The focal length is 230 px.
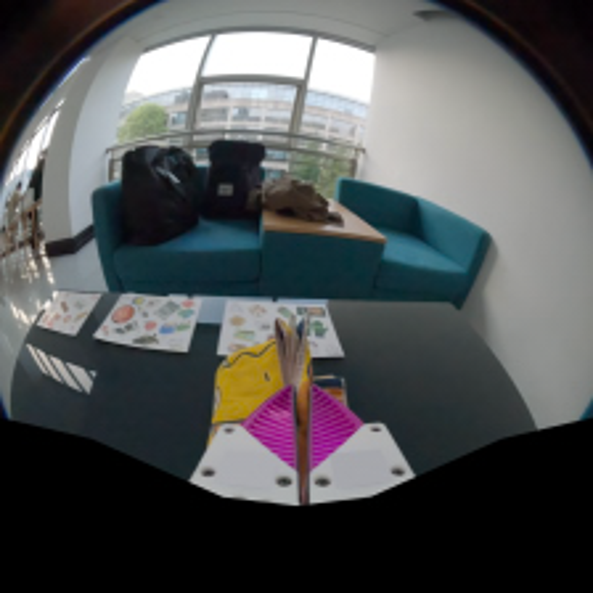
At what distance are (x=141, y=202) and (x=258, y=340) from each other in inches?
26.23

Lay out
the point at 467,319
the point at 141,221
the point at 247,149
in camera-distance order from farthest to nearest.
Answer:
the point at 467,319 > the point at 247,149 > the point at 141,221

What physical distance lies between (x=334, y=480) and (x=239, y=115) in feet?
10.011

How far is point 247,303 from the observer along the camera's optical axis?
1.530 feet

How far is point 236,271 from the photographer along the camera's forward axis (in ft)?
2.575

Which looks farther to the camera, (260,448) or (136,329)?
(136,329)

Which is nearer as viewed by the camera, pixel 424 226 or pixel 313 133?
pixel 424 226

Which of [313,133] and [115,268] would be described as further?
[313,133]

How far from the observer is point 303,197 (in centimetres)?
79.1

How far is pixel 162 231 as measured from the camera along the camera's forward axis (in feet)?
2.382

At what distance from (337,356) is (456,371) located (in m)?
0.262

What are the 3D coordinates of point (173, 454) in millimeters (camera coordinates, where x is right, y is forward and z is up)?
(-149, 196, -190)

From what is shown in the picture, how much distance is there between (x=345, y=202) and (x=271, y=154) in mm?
1601

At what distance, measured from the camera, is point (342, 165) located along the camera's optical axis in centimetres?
247.4

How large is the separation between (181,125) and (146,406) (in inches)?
120.91

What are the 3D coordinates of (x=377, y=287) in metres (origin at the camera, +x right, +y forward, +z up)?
(0.331, 0.918, 0.036)

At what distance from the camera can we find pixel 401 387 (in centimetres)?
33.3

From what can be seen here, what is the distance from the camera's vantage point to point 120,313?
0.370 m

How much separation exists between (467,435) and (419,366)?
0.175 metres

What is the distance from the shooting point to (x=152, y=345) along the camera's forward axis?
0.330 m

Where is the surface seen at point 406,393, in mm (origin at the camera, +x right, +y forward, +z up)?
(179, 324, -159)

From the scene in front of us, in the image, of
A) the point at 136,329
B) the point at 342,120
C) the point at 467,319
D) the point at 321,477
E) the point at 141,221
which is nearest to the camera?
the point at 321,477

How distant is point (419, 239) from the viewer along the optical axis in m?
1.315
